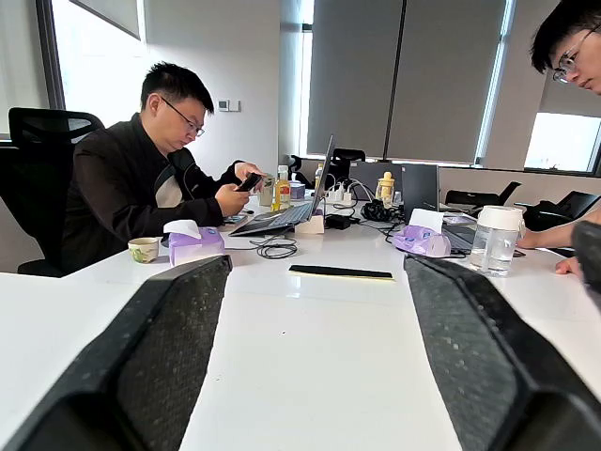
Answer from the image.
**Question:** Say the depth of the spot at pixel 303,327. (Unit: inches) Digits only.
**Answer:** 16.0

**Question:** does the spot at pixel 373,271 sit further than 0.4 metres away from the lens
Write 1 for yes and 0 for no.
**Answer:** 1

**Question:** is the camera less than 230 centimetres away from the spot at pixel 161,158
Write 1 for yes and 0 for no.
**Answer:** 1

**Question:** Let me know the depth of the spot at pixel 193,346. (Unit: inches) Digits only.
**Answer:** 3.0

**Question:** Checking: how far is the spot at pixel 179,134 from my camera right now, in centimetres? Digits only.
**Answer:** 91.4

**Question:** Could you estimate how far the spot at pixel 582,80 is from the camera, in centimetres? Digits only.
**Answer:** 72.8

